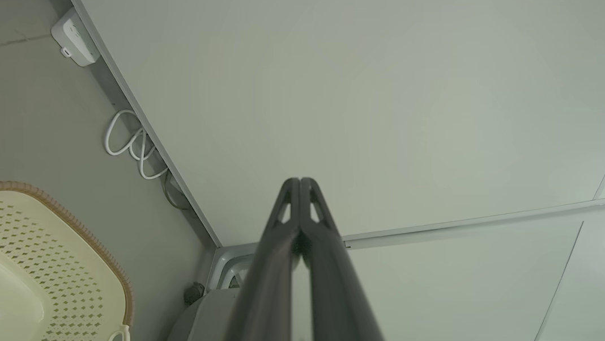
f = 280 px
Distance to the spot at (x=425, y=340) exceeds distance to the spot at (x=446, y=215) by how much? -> 41.4 centimetres.
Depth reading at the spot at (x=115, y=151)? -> 65.1 centimetres.
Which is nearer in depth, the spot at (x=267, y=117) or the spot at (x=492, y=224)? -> The spot at (x=267, y=117).
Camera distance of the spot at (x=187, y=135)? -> 69.8 centimetres.
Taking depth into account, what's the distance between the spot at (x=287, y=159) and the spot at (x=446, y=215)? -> 50.2 centimetres.
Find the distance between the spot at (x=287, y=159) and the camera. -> 72.5 centimetres.
